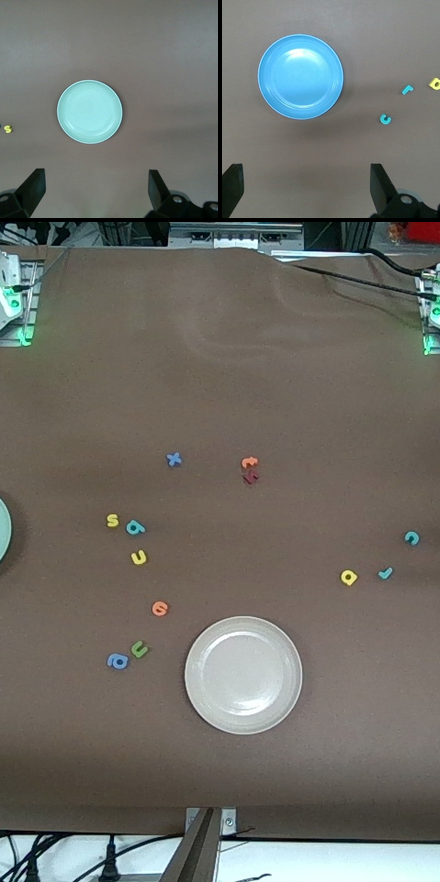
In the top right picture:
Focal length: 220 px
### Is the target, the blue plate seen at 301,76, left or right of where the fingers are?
Left, as far as I can tell.

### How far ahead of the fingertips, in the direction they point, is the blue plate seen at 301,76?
Roughly 0.354 metres ahead of the tips.

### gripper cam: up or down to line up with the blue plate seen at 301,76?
Head up to aim at the blue plate seen at 301,76.

